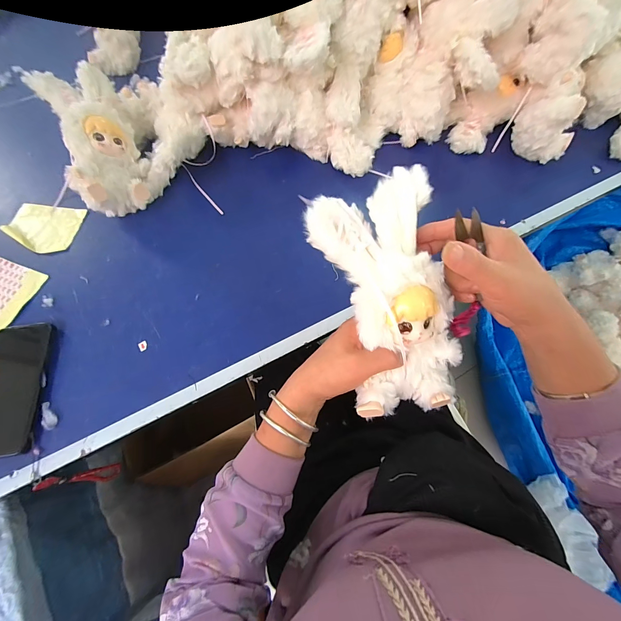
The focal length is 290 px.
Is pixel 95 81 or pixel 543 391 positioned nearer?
pixel 543 391

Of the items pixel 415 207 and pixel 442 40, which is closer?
pixel 415 207

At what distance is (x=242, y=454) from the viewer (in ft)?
1.04

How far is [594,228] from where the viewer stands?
1.02 metres

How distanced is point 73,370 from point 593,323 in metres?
1.15

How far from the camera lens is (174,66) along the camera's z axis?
0.42 metres

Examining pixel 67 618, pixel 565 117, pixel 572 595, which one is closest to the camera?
pixel 572 595

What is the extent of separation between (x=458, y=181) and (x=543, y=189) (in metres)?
0.13

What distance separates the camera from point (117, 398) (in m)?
0.38

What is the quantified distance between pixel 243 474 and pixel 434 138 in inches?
22.51

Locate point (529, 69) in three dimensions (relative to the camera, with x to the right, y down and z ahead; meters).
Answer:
(0.322, -0.354, 0.431)

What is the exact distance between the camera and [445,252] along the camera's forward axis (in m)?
0.24

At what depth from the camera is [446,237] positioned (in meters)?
0.29

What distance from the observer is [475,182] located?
0.49 meters

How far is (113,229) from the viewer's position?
18.89 inches

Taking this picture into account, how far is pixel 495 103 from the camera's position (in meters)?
0.49

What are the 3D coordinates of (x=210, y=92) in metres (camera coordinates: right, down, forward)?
(-0.158, -0.342, 0.462)

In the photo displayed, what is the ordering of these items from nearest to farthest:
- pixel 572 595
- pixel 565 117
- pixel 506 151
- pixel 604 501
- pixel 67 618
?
pixel 572 595
pixel 604 501
pixel 67 618
pixel 565 117
pixel 506 151

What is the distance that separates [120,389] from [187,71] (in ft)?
1.48

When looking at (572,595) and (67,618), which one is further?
(67,618)

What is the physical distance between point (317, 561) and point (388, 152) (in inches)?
23.55

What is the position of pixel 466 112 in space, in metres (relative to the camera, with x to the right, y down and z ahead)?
(0.272, -0.346, 0.512)

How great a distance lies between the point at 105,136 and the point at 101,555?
608mm
